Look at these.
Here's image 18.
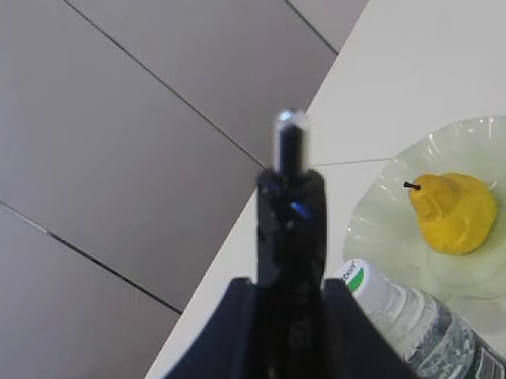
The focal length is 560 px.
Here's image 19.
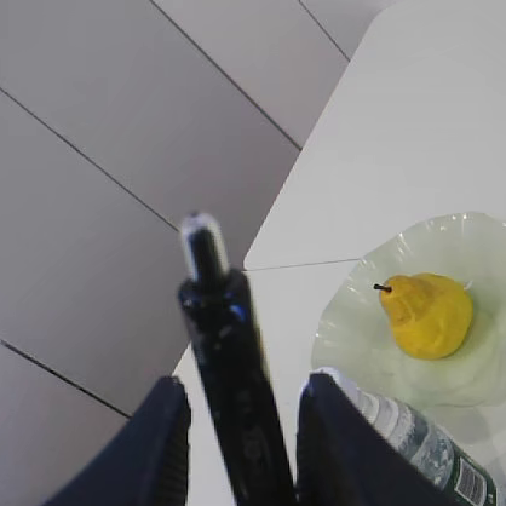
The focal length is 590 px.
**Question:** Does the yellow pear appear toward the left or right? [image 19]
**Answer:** Right

